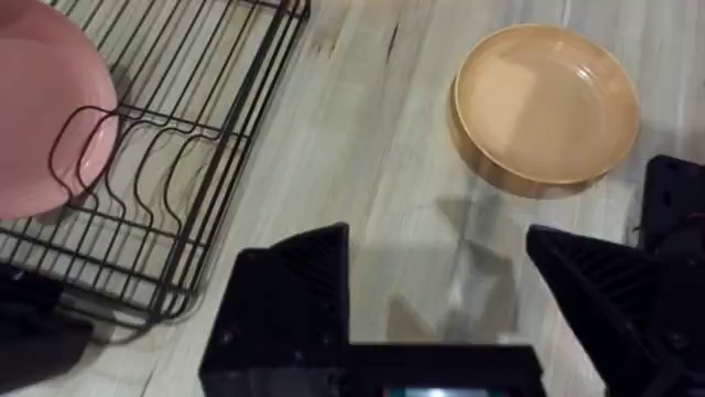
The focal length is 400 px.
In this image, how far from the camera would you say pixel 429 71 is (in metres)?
0.431

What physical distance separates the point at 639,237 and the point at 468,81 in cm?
21.9

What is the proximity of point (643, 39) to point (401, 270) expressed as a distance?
37.3 cm

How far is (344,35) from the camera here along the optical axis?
1.467ft

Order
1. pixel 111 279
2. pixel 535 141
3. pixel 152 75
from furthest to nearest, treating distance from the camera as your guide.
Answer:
pixel 152 75 → pixel 535 141 → pixel 111 279

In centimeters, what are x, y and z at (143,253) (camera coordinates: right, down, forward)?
(-19.0, 4.6, 37.1)

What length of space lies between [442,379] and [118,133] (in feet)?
1.365

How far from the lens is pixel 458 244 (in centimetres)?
37.2

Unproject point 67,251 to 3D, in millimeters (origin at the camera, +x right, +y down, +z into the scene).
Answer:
(-258, 45, 368)

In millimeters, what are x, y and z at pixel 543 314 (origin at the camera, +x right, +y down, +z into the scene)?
(170, 98, 351)

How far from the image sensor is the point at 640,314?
13.4cm

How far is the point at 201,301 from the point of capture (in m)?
0.358

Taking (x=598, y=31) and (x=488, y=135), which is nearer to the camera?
(x=488, y=135)

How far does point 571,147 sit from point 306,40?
29.9cm

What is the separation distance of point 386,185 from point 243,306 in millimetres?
271

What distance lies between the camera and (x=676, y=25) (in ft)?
1.457

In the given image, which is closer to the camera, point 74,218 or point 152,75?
point 74,218

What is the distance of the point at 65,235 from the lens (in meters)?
0.376

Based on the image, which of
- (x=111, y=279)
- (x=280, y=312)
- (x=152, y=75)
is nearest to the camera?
(x=280, y=312)

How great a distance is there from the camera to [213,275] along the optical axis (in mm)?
365

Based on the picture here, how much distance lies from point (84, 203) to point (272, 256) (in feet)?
1.055

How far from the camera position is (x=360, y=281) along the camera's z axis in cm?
36.2

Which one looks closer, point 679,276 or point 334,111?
point 679,276
